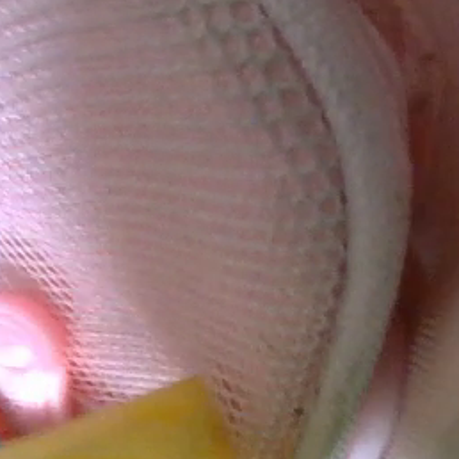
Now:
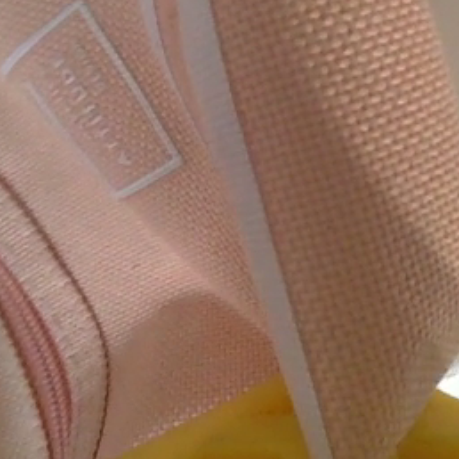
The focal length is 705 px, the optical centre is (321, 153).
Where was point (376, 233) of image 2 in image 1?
moved
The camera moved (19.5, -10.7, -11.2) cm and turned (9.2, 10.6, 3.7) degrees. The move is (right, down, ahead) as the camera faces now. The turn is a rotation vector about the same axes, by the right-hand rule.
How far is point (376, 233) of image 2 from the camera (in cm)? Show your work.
Match in image 1: it moved, so can't triangulate
Depth ~ 6.8 cm
